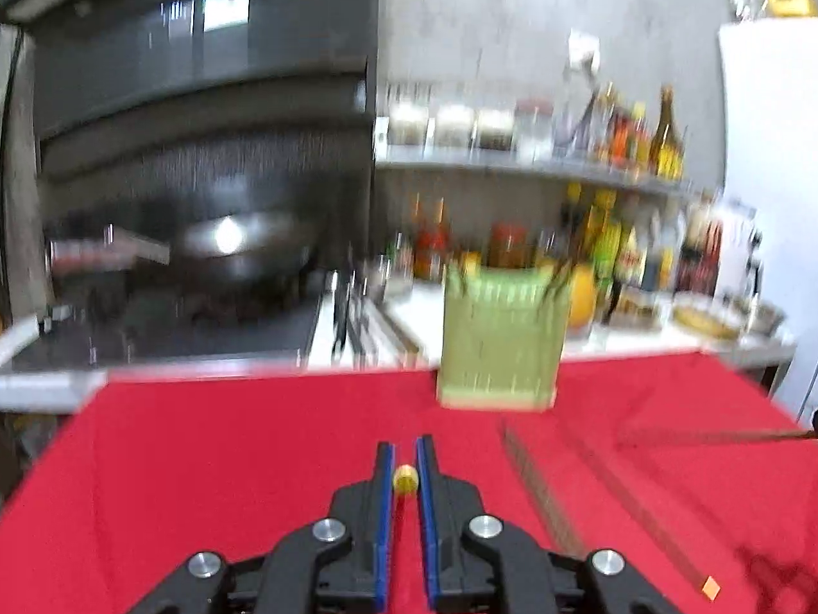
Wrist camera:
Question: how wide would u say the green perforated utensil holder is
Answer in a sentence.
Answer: The estimated width of the green perforated utensil holder is 130 mm.

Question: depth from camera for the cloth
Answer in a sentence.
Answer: The distance from the camera to the cloth is 315 mm.

